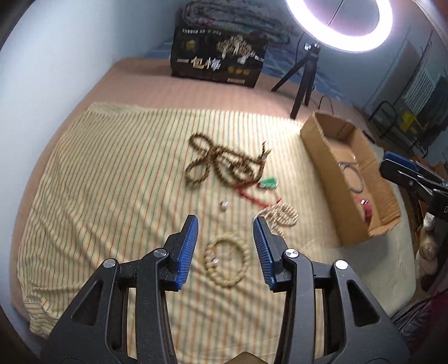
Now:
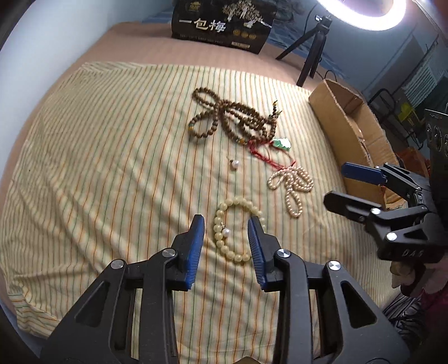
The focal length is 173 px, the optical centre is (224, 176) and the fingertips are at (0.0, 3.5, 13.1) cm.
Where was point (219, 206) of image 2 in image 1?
[210, 241]
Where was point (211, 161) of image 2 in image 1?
[204, 204]
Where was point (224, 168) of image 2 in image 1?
[215, 209]
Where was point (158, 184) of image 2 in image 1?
[161, 223]
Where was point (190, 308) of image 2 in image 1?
[184, 321]
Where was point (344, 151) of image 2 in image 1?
[331, 184]
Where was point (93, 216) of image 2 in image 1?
[108, 246]
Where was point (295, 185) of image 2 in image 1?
[280, 220]
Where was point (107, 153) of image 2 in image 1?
[118, 196]
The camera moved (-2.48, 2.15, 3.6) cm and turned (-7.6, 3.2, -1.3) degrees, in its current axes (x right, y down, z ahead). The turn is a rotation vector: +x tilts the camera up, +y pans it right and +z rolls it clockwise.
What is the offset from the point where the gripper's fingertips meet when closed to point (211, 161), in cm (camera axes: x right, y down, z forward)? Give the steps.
Match in image 1: (204, 204)
Lens distortion: small
With the camera's turn undone = (204, 204) rotated by (7.6, -3.2, 1.3) degrees = (194, 180)
Shift in y = 180 - 161 = 19 px
Pixels from centre = 180 - 176 = 4 px
Depth = (focal length * move down - pixels from centre * move ahead) / shift = (173 * 2.15 - 4 * 3.6) / 19 = (371.95 - 14.4) / 19 = 357.55 / 19 = 18.8 cm
Right of the camera = (x - centre x) * depth / focal length = (211 - 224) * 18.8 / 173 = -1.4 cm
Down from the camera = (y - centre y) * depth / focal length = (161 - 176) * 18.8 / 173 = -1.6 cm
Offset = (right, down, depth) - fingertips = (-1.4, -1.6, 18.8) - (0.0, 3.5, 13.1) = (-1.4, -5.1, 5.7) cm
Between the fingers? no
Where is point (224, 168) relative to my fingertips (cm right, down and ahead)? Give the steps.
Match in image 1: (215, 209)
Lens distortion: small
With the camera's turn undone = (215, 209) rotated by (7.6, -3.2, 1.3) degrees = (205, 185)
Shift in x = 205 - 224 = -19 px
Pixels from centre = 205 - 224 = -19 px
Depth = (focal length * move right - pixels from centre * move ahead) / shift = (173 * (-2.48) - (-19) * 3.6) / (-19) = (-429.04 - (-68.4)) / (-19) = -360.64 / (-19) = 19.0 cm
Right of the camera = (x - centre x) * depth / focal length = (224 - 224) * 19.0 / 173 = 0.0 cm
Down from the camera = (y - centre y) * depth / focal length = (168 - 176) * 19.0 / 173 = -0.9 cm
Offset = (right, down, depth) - fingertips = (0.0, -0.9, 19.0) - (0.0, 3.5, 13.1) = (0.0, -4.4, 5.9) cm
Between the fingers? no
